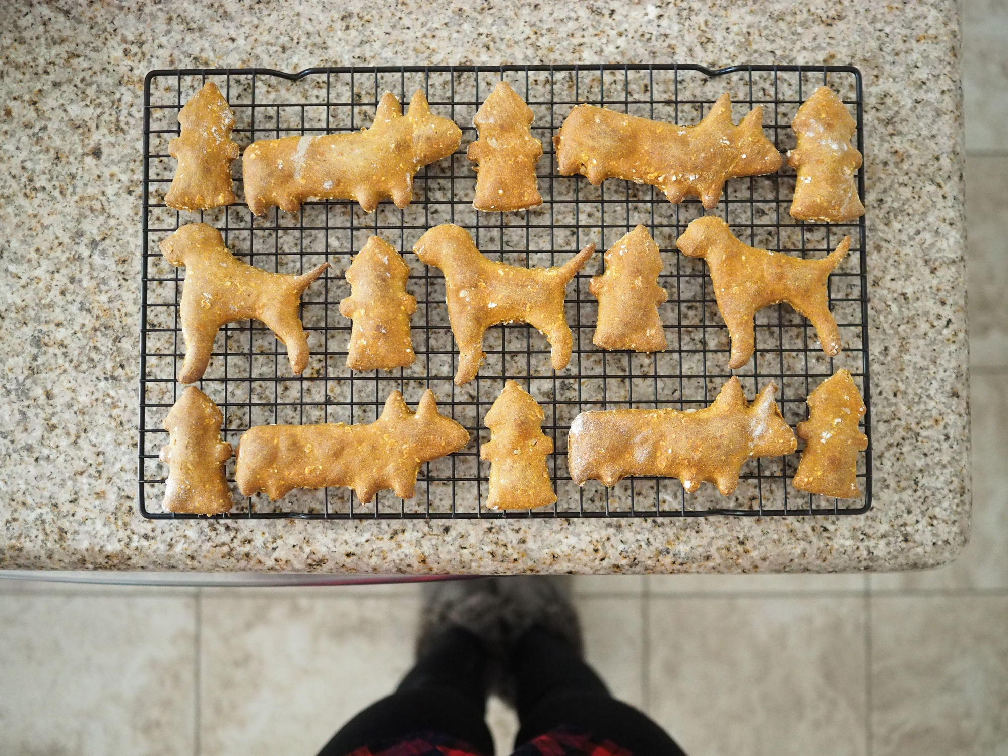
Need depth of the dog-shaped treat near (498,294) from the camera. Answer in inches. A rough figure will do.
Roughly 23in.

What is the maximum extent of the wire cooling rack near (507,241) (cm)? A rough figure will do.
Looks like 41cm.

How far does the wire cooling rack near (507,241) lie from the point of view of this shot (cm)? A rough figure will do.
That's 61cm.

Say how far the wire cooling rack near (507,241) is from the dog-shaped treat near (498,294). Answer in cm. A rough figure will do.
Just about 4cm.

